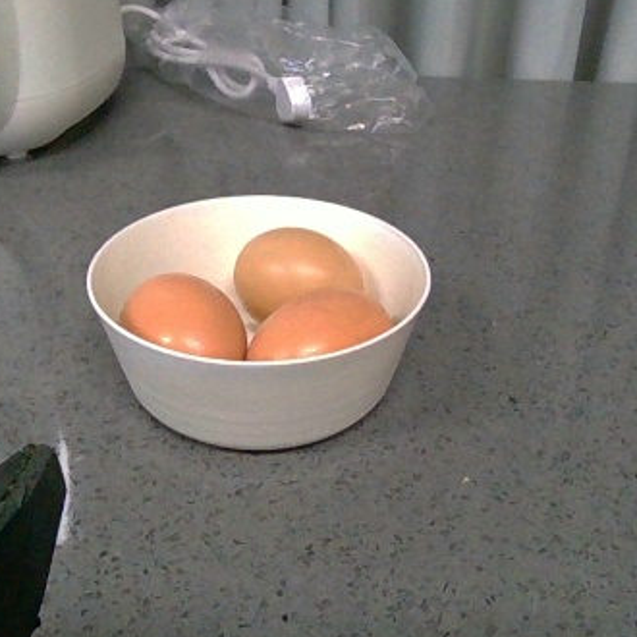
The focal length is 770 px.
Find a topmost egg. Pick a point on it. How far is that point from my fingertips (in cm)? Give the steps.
Where the fingertips would meet: at (359, 469), depth ≈ 10.0 cm
Topmost egg: at (286, 263), depth ≈ 28.8 cm
Forward = object depth - fingertip depth = 28.8 - 10.0 = 18.8 cm
Right of the fingertips ≈ -1.2 cm
Down from the fingertips ≈ -3.5 cm
Distance = sqrt(forward^2 + right^2 + down^2) = sqrt(18.8^2 + (-1.2)^2 + (-3.5)^2) = 19.2 cm
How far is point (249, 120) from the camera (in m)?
0.563
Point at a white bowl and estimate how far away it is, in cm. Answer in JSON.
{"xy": [230, 404], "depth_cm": 23.3}
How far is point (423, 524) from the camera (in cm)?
22.9
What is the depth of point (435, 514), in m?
0.233
